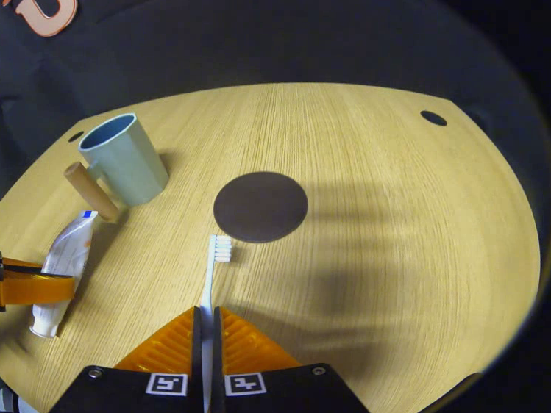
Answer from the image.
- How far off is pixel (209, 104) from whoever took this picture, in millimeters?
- 413 mm.
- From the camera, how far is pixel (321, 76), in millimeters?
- 421 mm.
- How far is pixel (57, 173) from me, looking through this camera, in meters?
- 0.312 m.
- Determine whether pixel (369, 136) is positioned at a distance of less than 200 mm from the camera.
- No.
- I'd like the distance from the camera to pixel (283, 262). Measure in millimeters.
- 187 mm.
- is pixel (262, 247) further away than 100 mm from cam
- Yes.
